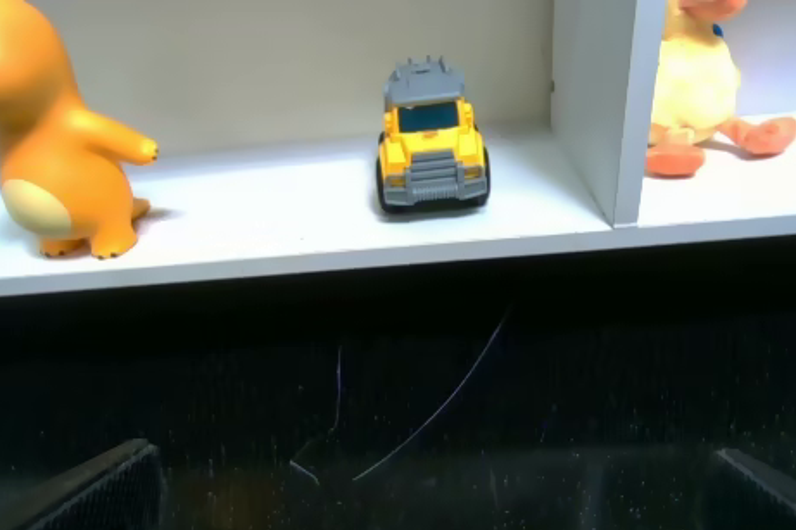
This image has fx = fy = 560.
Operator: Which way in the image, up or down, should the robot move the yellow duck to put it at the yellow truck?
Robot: down
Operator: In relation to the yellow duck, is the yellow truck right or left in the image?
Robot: left
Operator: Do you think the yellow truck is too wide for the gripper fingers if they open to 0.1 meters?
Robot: no
